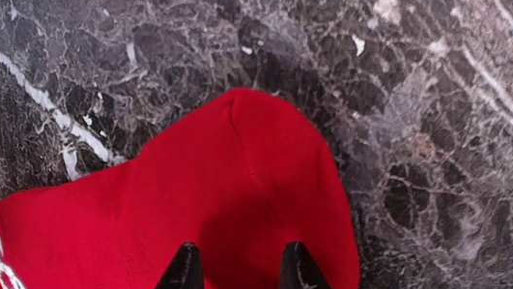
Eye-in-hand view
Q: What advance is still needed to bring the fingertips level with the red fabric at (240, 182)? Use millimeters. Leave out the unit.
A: 16
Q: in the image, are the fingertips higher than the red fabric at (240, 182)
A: no
